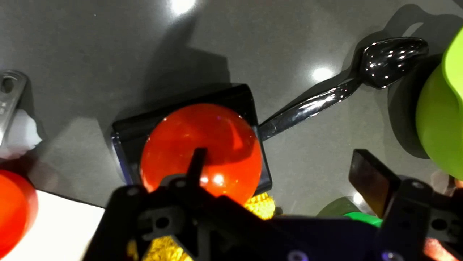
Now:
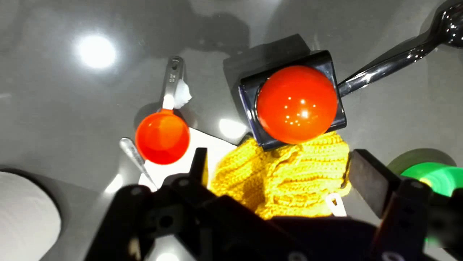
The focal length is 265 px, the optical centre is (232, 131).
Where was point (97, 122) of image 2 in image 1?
out of view
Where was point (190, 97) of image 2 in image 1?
[39, 140]
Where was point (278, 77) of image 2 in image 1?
[185, 114]
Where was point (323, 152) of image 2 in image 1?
hidden
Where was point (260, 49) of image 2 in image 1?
[159, 72]
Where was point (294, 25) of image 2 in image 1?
[205, 45]
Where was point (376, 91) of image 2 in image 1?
[301, 134]
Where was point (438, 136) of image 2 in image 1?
hidden
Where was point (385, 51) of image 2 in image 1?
[309, 87]
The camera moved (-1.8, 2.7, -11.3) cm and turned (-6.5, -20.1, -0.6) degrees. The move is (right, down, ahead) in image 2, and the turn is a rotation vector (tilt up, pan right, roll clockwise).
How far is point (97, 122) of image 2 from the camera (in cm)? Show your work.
Same point in image 1: out of view, so can't triangulate
Depth by eye ~ 41.6 cm
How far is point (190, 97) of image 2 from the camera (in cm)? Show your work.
Same point in image 1: (39, 140)
Lens distortion: small
Without the rotation = (39, 140) rotated by (6.5, 20.1, 0.6) degrees = (156, 109)
Parallax in x = 156 - 190 = -34 px
Pixels from centre = 156 - 232 = -76 px
Depth = (focal length * move right - pixels from centre * move ahead) / parallax = (265 * (-1.8) - (-76) * (-11.3)) / (-34) = (-477 - 858.8) / (-34) = -1335.8 / (-34) = 39.3 cm
